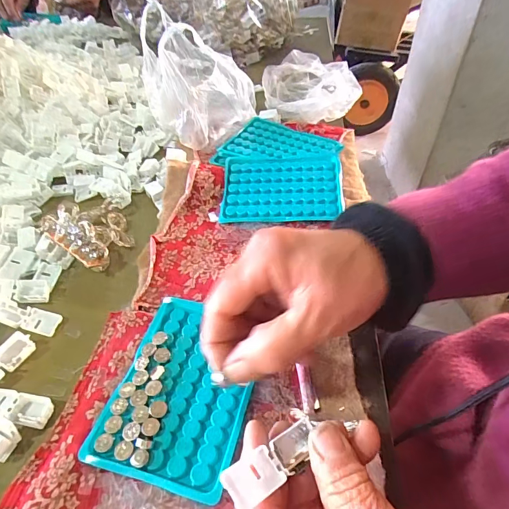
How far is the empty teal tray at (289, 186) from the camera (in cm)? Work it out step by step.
Edges: (223, 191), (342, 190)
Physical size ≈ 13.1 cm
Size in the image = sqrt((342 - 223)^2 + (191 - 190)^2) = 119 px
Focal length ≈ 380 px
Depth = focal length * physical size / size in the image = 380 * 13.1 / 119 = 41.8 cm
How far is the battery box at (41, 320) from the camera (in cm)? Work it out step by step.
Edges: (23, 317), (58, 327)
Physical size ≈ 3.1 cm
Size in the image = sqrt((58 - 23)^2 + (327 - 317)^2) = 36 px
Depth = focal length * physical size / size in the image = 380 * 3.1 / 36 = 32.7 cm
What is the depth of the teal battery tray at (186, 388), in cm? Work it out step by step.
Edges: (202, 303), (140, 481)
Physical size ≈ 13.4 cm
Size in the image = sqrt((202 - 140)^2 + (481 - 303)^2) = 188 px
Depth = focal length * physical size / size in the image = 380 * 13.4 / 188 = 27.1 cm
